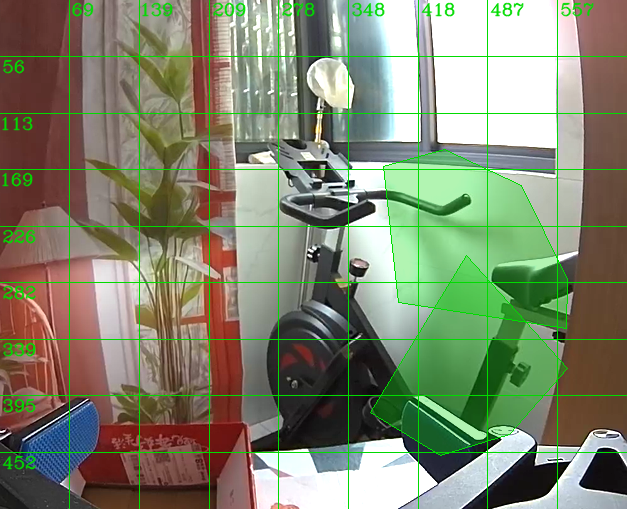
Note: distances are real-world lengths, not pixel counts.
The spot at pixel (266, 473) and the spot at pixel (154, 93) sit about 0.9 meters from each other.
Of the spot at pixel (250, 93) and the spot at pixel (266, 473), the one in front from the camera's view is the spot at pixel (266, 473).
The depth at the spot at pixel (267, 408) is 1.7 meters.
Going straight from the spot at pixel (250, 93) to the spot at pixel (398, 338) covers 1.1 meters.
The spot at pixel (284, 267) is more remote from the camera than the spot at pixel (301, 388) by 0.3 meters.
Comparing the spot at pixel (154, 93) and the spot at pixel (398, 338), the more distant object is the spot at pixel (398, 338).
